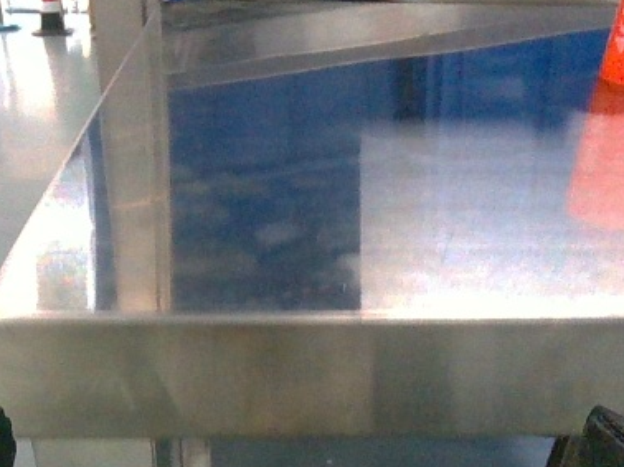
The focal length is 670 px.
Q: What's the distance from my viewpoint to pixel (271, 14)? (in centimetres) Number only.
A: 64.0
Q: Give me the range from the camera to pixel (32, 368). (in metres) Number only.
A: 0.164
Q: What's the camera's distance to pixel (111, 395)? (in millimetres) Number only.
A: 169
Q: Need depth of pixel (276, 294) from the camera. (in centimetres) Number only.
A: 18.0
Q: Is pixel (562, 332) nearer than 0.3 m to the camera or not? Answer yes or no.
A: Yes.
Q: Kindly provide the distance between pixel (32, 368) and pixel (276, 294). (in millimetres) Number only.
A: 67
